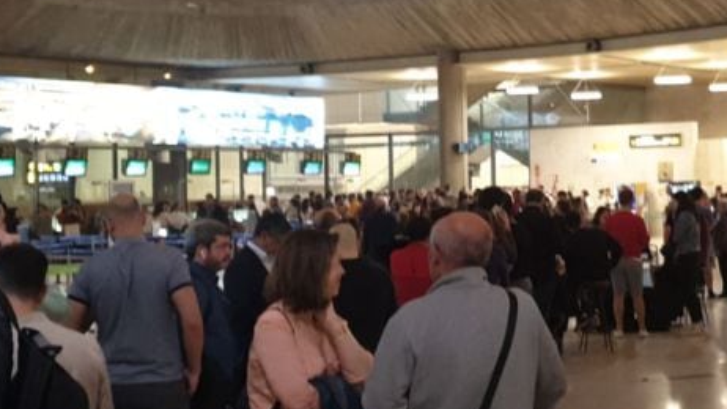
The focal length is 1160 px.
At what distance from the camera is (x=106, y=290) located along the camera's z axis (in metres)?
5.00

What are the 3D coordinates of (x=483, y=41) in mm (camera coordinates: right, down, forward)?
(2426, -3288, 23251)

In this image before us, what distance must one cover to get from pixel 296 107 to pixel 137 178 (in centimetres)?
435

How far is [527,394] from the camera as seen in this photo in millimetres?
3293

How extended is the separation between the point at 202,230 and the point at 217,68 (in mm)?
21287

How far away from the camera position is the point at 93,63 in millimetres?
24891

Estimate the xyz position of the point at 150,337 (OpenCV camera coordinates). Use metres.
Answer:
(-0.86, 0.54, 5.00)

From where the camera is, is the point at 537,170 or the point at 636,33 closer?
the point at 636,33

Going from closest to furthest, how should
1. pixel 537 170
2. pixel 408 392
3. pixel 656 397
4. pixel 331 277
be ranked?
pixel 408 392, pixel 331 277, pixel 656 397, pixel 537 170

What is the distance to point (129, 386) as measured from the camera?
500 centimetres

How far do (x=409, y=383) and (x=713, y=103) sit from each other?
30.3 m

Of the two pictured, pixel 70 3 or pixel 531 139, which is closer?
pixel 70 3

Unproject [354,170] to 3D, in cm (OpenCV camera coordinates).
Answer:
(-17, -82, 2801)

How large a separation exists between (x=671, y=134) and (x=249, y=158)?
940 centimetres

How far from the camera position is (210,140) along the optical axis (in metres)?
25.8

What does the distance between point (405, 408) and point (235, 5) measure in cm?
2092

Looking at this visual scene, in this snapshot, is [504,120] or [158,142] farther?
[504,120]

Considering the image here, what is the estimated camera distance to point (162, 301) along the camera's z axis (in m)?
4.99

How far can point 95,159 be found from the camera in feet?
78.6

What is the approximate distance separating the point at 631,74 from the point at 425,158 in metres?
5.69

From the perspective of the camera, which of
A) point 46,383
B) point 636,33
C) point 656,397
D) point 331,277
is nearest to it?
point 46,383

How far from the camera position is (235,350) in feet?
18.7

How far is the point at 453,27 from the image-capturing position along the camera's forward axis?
22811 millimetres
